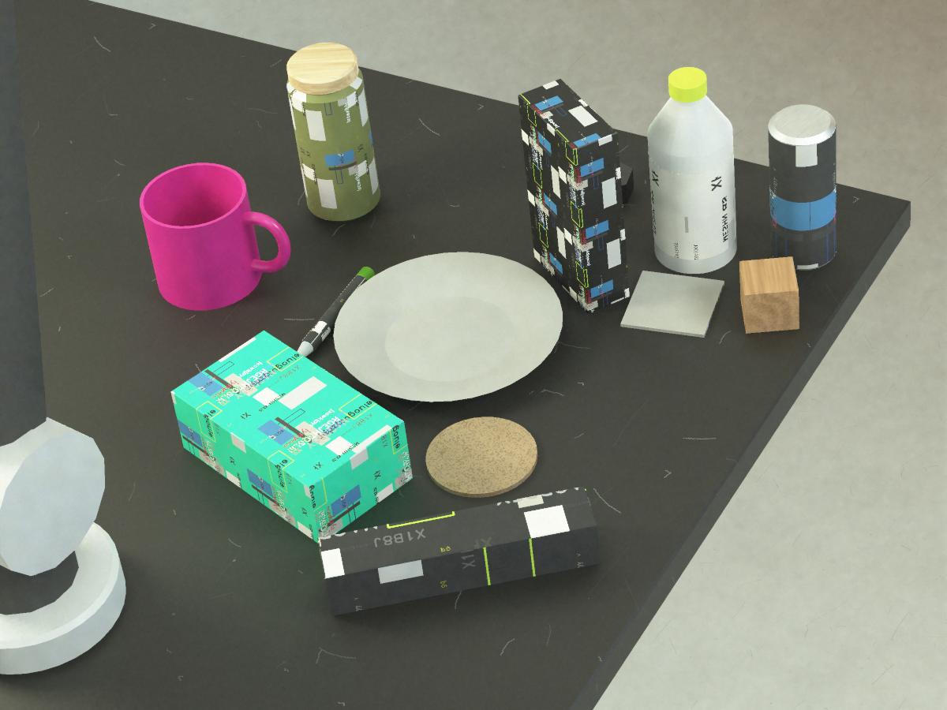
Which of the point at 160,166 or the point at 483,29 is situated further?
the point at 483,29

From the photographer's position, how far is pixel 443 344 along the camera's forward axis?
80.27 inches

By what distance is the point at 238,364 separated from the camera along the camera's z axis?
1.958 metres

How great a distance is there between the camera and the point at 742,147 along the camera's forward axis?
3.230 meters

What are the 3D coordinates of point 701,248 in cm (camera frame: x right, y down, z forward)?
(18.5, -8.6, 206.5)

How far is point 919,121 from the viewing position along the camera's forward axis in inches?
127.39

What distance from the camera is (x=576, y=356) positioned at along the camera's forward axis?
6.623ft

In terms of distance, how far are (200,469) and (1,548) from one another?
26.6cm

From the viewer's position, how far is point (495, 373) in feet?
6.553

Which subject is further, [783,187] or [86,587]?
[783,187]

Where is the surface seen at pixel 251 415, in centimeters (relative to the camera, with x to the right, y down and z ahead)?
(-16.7, 4.5, 191.2)

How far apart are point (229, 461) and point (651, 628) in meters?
0.811

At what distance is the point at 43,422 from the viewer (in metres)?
1.747

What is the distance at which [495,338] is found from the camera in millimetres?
2038

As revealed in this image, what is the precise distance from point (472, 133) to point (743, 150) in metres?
1.026

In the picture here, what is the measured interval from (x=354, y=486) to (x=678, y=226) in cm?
36.6
